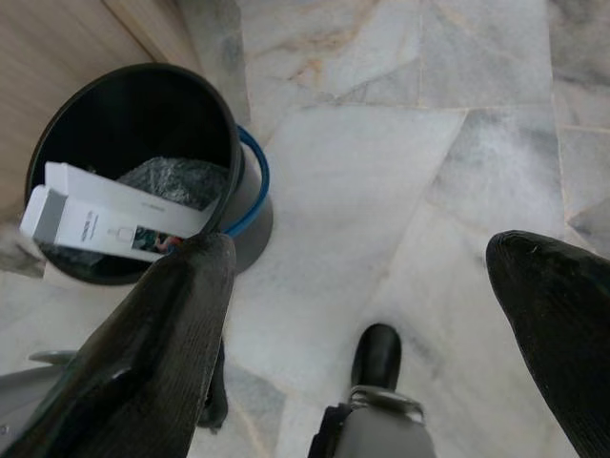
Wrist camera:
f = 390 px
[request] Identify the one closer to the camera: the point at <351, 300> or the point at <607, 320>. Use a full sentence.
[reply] Out of the point at <351, 300> and the point at <607, 320>, closest to the camera is the point at <607, 320>.
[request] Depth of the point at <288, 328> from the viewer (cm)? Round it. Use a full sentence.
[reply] The distance between the lens and the point at <288, 328> is 67 cm.
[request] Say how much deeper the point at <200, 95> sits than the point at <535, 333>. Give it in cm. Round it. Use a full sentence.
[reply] The front-to-back separation from the point at <535, 333> back to the point at <200, 95> is 44 cm.
